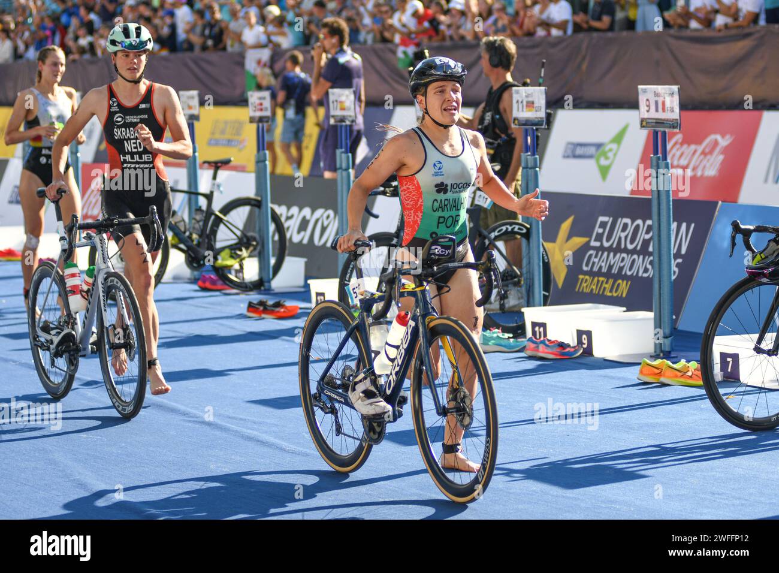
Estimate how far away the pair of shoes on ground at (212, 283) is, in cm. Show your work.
Edge pixels: (197, 286), (230, 287)
True size across the view ≈ 35.9 cm
Size in the image = √((230 − 197)² + (287 − 286)²) = 33 px
Focal length ≈ 1210 px
Distance = focal length × true size / size in the image = 1210 × 35.9 / 33 = 1316.3 cm
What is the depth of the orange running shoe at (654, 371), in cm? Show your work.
Edge pixels: (637, 379), (667, 361)
True size across the view ≈ 24.2 cm
Size in the image = √((667 − 637)² + (379 − 361)²) = 35 px
Distance = focal length × true size / size in the image = 1210 × 24.2 / 35 = 836.6 cm
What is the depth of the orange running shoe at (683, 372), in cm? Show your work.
Edge pixels: (661, 373), (701, 375)
True size across the view ≈ 27.9 cm
Size in the image = √((701 − 661)² + (375 − 373)²) = 40 px
Distance = focal length × true size / size in the image = 1210 × 27.9 / 40 = 844.0 cm
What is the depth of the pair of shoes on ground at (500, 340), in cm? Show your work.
Edge pixels: (480, 340), (526, 340)
True size across the view ≈ 37.2 cm
Size in the image = 526 − 480 = 46 px
Distance = focal length × true size / size in the image = 1210 × 37.2 / 46 = 978.5 cm
